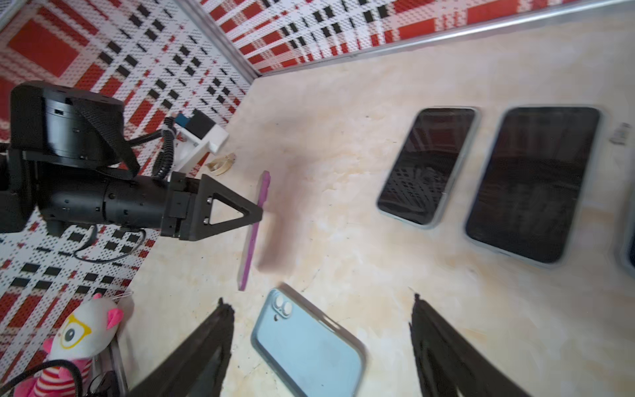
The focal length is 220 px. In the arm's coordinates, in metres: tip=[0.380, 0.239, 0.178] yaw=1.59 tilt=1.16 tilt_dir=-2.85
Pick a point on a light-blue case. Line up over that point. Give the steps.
Light-blue case: pixel (310, 346)
Spot straight below the gripper: (408, 342)
Gap right in the image ≈ -0.111 m
Gap up in the image ≈ -0.001 m
Image right, in the arm's axes = (cos(yaw), sin(yaw)) = (cos(1.59), sin(1.59)) = (-0.019, 1.000)
Image up, in the arm's axes = (-sin(yaw), cos(yaw)) = (-1.000, -0.019)
Move = gap right × image right + gap up × image up = -0.111 × (-0.019, 1.000) + (-0.001) × (-1.000, -0.019) = (0.003, -0.111) m
Goal = tip + move = (0.380, 0.239) + (0.003, -0.111) = (0.383, 0.128) m
Length of the move = √(0.003² + (-0.111)²) = 0.111 m
Already lined up (within 0.02 m)? 0.111 ≥ 0.02, so no
